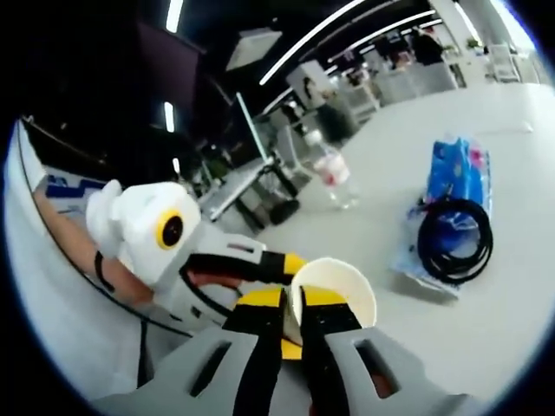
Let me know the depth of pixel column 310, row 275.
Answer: Pixel column 310, row 275 sits about 11.7 cm away.
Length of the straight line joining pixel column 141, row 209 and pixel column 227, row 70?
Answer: Somewhere around 383.3 cm.
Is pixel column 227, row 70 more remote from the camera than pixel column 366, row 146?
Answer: Yes.
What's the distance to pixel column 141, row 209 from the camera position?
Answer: Pixel column 141, row 209 sits about 8.3 cm away.
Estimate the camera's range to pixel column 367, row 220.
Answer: Around 31.5 cm.
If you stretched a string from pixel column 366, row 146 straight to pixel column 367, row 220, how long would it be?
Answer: About 39.4 cm, straight-line.
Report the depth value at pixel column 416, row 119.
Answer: Somewhere near 51.2 cm.
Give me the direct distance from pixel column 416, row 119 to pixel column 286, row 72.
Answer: The distance is about 394.1 cm.
